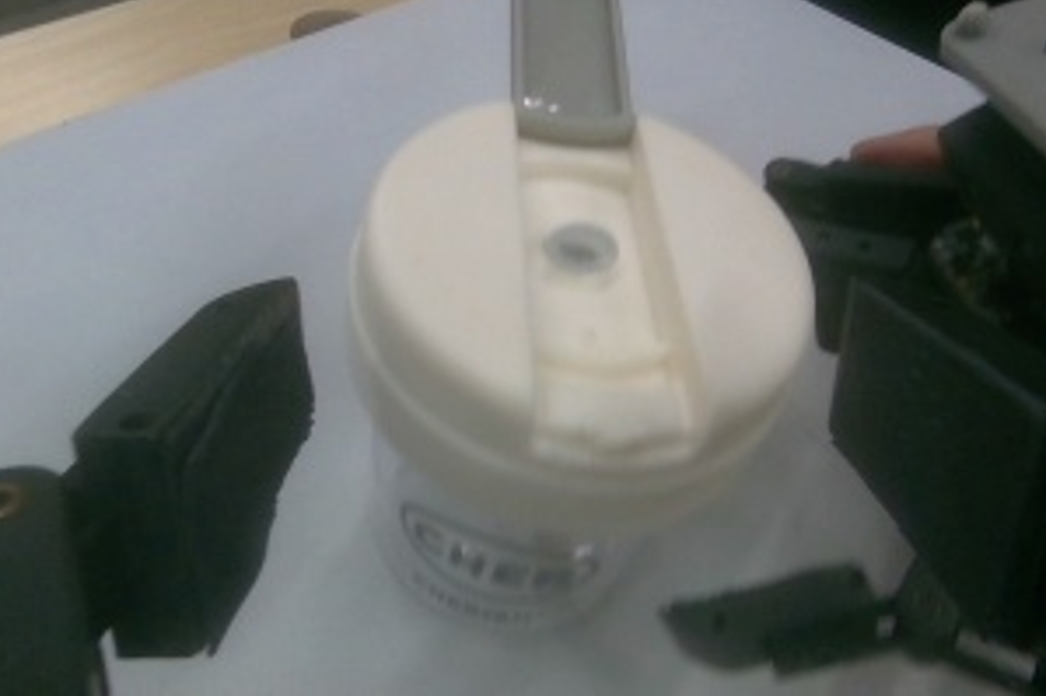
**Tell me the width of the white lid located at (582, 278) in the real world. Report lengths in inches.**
about 2.9 in

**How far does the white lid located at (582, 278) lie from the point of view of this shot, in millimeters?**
about 125 mm

